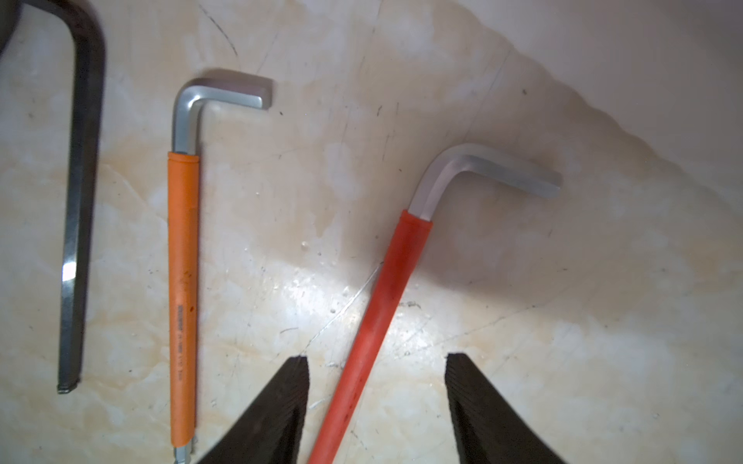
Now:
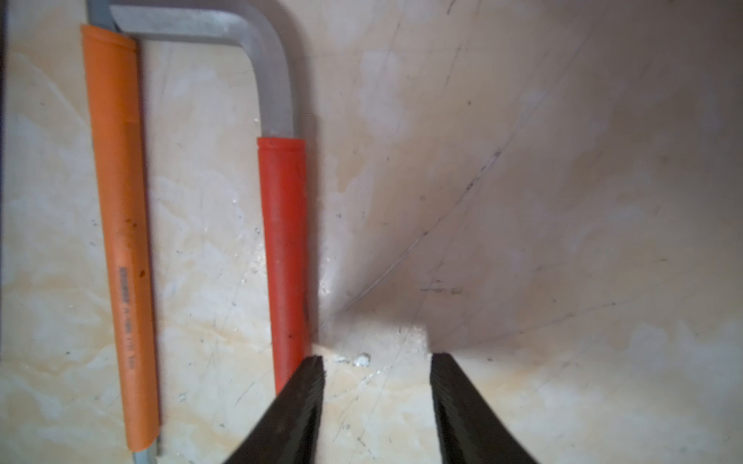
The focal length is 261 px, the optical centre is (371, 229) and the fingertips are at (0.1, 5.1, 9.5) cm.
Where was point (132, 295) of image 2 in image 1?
[184, 325]
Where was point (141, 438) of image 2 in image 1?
[183, 436]
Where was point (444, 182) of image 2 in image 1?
[390, 225]
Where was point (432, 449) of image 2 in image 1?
[414, 439]
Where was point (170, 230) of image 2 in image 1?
[203, 273]
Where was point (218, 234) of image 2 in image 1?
[236, 273]
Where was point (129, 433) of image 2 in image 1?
[174, 432]
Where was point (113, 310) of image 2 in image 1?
[171, 336]
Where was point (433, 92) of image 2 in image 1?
[375, 165]
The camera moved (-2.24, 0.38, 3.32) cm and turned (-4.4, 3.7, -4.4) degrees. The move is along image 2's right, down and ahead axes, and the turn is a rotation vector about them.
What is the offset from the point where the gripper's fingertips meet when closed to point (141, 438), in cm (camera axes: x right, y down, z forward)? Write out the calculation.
In image 1: (183, 436)
Lens distortion: small
With the camera's turn undone = (183, 436) rotated by (4.4, -3.7, 4.4) degrees = (153, 399)
Parallax in y = 399 - 438 = -39 px
Pixels from centre = 399 - 229 = 170 px
Depth = (focal length * move down - pixels from centre * move ahead) / parallax = (261 * 0.38 - 170 * 3.32) / (-39) = (99.18 - 564.4) / (-39) = -465.22 / (-39) = 11.9 cm
Right of the camera ~ -10.6 cm
Down from the camera ~ 8.9 cm
From the fingertips = (right, down, depth) - fingertips = (-10.6, 8.9, 11.9) - (0.1, 5.1, 9.5) = (-10.7, 3.8, 2.4) cm
Is that point where the fingertips would close? no
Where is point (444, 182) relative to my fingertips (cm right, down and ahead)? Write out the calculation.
In image 1: (390, 225)
Lens distortion: small
With the camera's turn undone = (390, 225) rotated by (4.4, -3.7, 4.4) degrees = (374, 206)
Parallax in x = 374 - 444 = -70 px
Pixels from centre = 374 - 371 = 3 px
Depth = (focal length * move right - pixels from centre * move ahead) / parallax = (261 * (-2.24) - 3 * 3.32) / (-70) = (-584.64 - 9.96) / (-70) = -594.6 / (-70) = 8.5 cm
Right of the camera = (x - centre x) * depth / focal length = (444 - 371) * 8.5 / 261 = 2.4 cm
Down from the camera = (y - centre y) * depth / focal length = (182 - 229) * 8.5 / 261 = -1.5 cm
From the fingertips = (right, down, depth) - fingertips = (2.4, -1.5, 8.5) - (0.1, 5.1, 9.5) = (2.3, -6.6, -1.0) cm
Is that point where the fingertips would close? no
